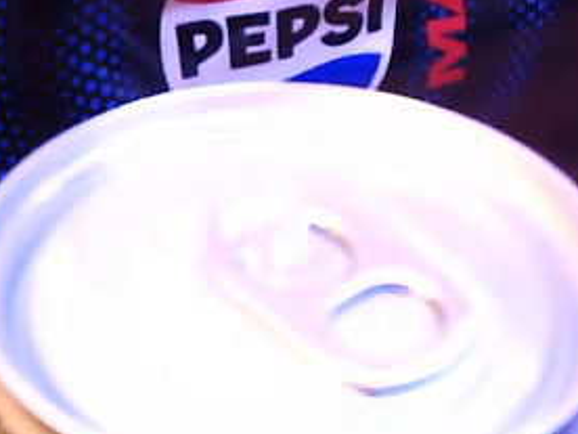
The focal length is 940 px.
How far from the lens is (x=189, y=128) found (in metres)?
0.093

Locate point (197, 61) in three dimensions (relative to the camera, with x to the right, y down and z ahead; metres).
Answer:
(-0.019, -0.033, 0.201)

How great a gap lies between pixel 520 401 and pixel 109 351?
0.098 feet

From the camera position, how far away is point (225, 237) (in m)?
0.080

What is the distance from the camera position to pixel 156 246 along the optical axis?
0.079 m

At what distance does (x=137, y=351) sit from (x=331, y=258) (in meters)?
0.019

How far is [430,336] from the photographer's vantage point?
0.073m

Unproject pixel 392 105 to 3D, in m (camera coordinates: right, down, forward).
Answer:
(0.010, -0.011, 0.098)

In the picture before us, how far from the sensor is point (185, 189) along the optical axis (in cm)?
8.5

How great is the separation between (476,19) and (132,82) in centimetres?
9.0

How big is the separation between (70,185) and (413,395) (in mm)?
37

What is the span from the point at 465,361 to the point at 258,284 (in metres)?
0.017

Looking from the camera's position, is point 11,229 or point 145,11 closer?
point 11,229

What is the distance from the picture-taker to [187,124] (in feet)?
0.306

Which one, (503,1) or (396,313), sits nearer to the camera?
(396,313)

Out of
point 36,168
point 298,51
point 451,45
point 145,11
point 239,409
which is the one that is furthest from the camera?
point 451,45

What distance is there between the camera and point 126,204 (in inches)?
3.26

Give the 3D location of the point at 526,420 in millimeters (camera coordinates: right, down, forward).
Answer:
(16, 14, 66)

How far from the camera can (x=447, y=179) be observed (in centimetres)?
8.8

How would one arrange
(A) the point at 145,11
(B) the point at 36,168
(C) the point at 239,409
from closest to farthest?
(C) the point at 239,409
(B) the point at 36,168
(A) the point at 145,11

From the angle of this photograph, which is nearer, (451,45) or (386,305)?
(386,305)

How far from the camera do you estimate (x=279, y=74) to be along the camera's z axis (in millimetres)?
213
